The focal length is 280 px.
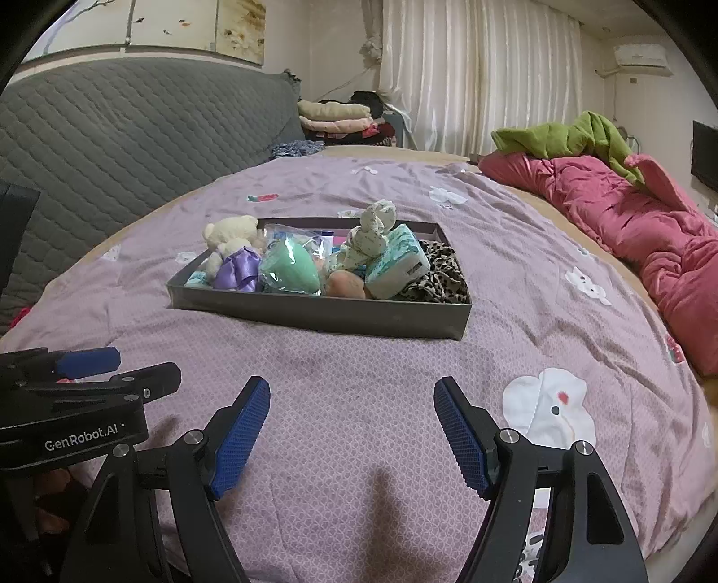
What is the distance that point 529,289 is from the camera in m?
0.297

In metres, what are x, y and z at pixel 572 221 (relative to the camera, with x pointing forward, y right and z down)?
(0.602, 0.647, -0.253)

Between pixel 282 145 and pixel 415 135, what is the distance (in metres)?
1.702

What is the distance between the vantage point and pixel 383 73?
1980 mm

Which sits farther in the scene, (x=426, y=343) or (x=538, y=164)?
(x=538, y=164)

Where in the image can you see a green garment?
(570, 139)

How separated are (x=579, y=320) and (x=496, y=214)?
361mm

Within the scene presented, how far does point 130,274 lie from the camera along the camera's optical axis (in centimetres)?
32.2

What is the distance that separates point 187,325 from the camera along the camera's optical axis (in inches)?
9.32

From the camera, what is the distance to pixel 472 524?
0.108 metres

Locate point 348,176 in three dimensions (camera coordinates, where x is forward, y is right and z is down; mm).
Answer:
(719, -15, -369)

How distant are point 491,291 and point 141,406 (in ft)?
1.076

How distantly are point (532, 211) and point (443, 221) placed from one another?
32.8 centimetres

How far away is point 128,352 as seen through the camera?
8.02 inches

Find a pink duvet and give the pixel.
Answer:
[628,215]

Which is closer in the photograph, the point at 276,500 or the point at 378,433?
the point at 276,500

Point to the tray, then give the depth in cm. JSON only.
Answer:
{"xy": [313, 314], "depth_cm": 23.2}

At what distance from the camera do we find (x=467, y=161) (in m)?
1.328

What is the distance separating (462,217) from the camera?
0.475m

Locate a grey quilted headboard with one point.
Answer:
(112, 134)

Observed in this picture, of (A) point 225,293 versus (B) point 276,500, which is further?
(A) point 225,293
